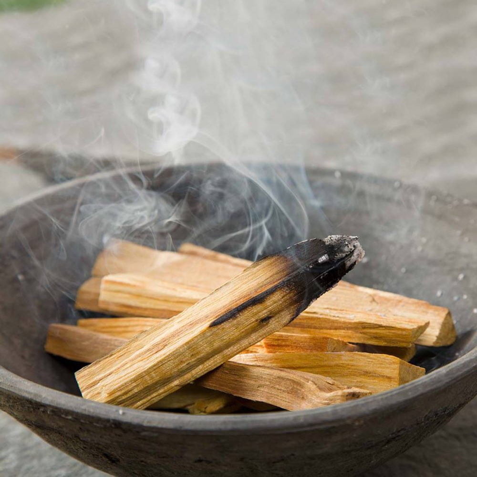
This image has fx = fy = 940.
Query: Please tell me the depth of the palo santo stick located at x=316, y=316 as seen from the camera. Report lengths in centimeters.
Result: I'd say 26.9 cm.
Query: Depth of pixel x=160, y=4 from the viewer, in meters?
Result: Approximately 0.380 m.
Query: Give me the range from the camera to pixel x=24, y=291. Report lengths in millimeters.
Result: Depth: 301 mm.
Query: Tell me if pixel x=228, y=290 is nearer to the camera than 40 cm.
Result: Yes
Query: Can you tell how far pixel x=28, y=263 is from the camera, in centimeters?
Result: Approximately 30.6 cm.
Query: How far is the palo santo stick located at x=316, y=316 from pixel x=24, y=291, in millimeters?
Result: Best guess: 97 mm.
